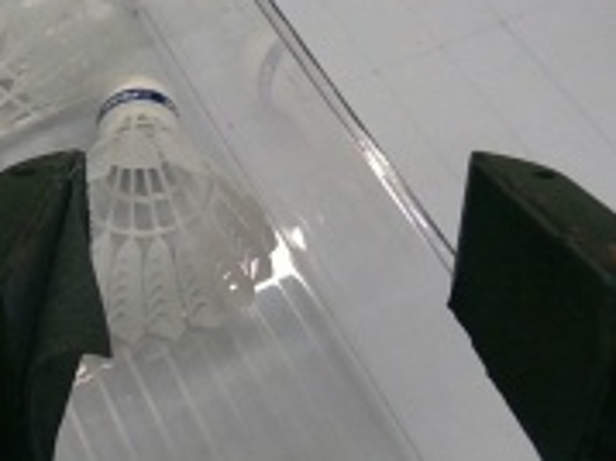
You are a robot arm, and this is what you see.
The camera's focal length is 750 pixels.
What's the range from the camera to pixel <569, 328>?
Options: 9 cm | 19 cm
9 cm
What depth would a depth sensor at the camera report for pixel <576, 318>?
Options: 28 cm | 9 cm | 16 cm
9 cm
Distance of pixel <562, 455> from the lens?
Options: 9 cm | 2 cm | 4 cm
9 cm
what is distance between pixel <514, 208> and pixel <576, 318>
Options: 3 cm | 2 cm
2 cm
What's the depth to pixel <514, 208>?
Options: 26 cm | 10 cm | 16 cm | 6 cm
10 cm
